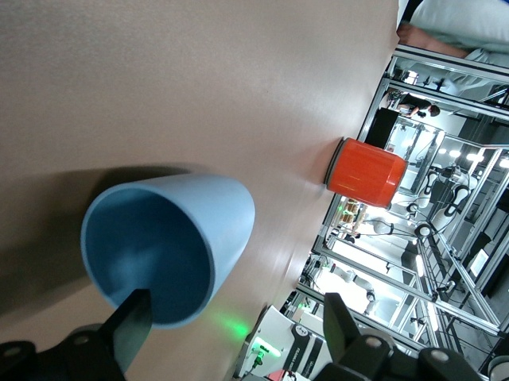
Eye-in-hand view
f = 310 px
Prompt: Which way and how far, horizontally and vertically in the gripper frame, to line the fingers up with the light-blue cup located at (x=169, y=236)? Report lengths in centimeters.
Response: left by 5.1 centimeters, up by 2.9 centimeters

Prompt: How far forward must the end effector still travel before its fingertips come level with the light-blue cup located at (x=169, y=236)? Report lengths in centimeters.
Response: 5.1 centimeters

